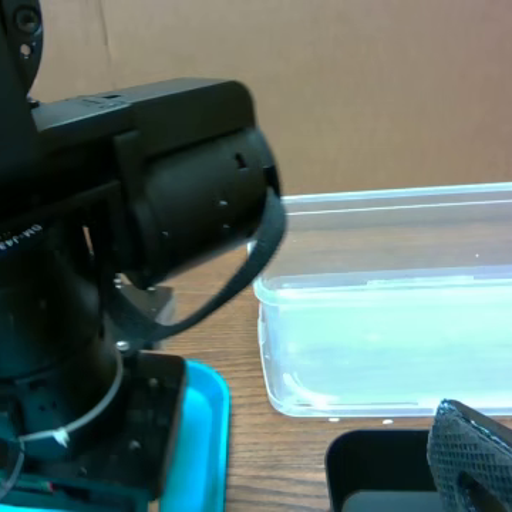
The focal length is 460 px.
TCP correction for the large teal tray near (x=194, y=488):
Left 0.9 centimetres and down 18.0 centimetres.
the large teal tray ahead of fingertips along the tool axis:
12.8 centimetres.
